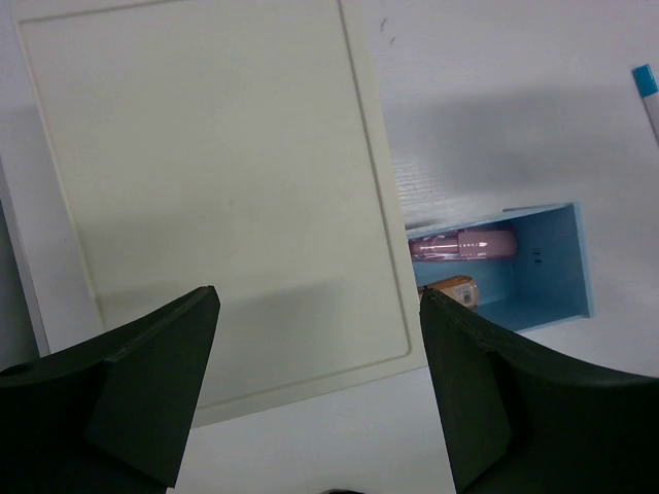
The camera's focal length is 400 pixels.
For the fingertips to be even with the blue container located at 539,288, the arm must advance 8.1 centimeters.
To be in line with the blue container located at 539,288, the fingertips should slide 15.7 centimeters right.
